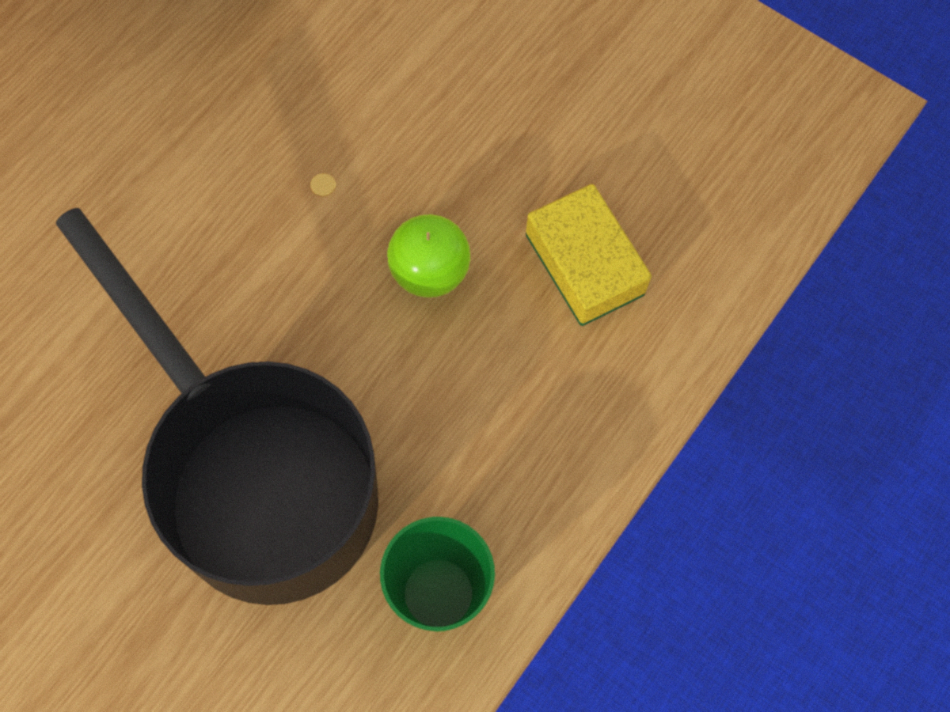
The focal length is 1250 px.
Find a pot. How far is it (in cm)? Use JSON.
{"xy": [246, 460], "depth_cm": 100.7}
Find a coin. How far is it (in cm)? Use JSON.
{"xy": [323, 184], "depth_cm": 110.1}
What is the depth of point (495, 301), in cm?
106.6
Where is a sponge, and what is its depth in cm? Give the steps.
Position in the image: (587, 255)
Edges: (555, 200), (619, 307)
Size in pixels = sqrt((619 - 555)**2 + (307 - 200)**2) = 125 px
Actual size ~ 10.5 cm
Depth = focal length * actual size / size in pixels = 1250 * 10.5 / 125 = 105.0 cm
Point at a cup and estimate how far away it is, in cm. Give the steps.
Position in the image: (437, 573)
Edges: (380, 574), (494, 574)
Size in pixels = 494 - 380 = 114 px
Actual size ~ 8.3 cm
Depth = focal length * actual size / size in pixels = 1250 * 8.3 / 114 = 91.0 cm
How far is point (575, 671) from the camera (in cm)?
170.9
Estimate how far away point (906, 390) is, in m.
1.865
